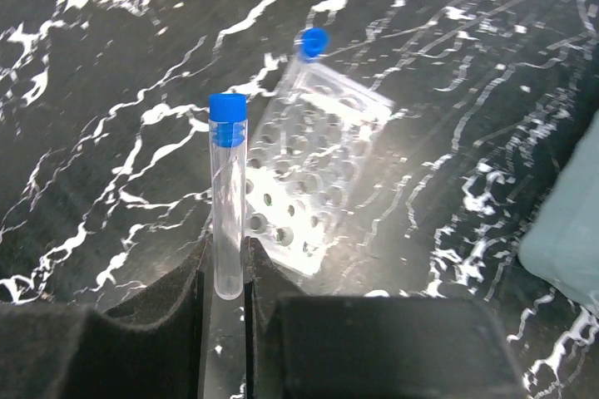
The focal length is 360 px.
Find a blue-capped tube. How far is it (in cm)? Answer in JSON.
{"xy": [227, 104], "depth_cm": 11.8}
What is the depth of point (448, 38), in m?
0.285
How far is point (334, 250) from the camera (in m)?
0.272
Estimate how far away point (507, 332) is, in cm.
3.2
